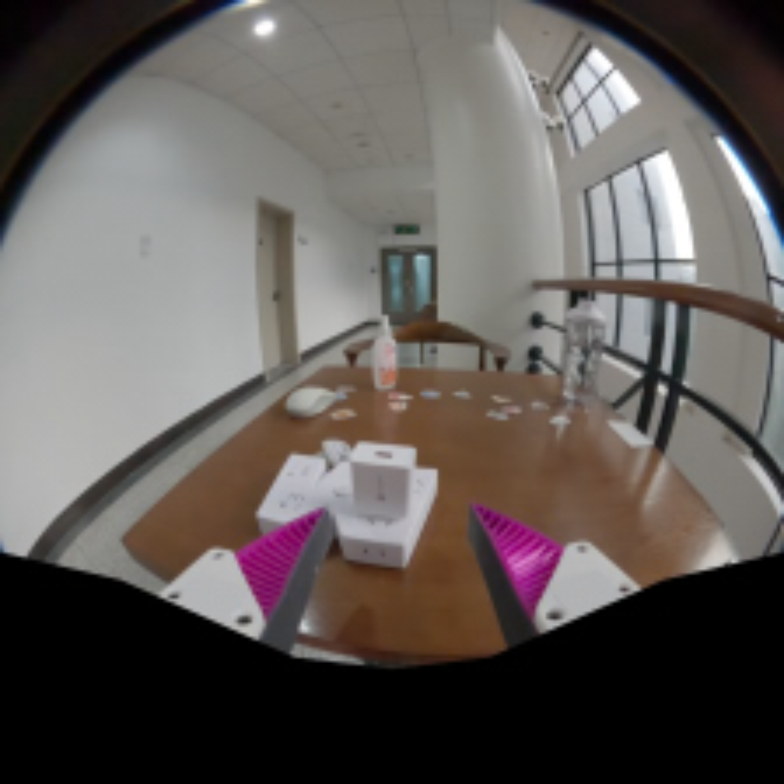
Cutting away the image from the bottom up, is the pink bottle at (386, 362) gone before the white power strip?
No

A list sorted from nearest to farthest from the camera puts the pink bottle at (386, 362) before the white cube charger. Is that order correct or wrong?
Wrong

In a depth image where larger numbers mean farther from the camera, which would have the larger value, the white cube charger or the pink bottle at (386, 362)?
The pink bottle

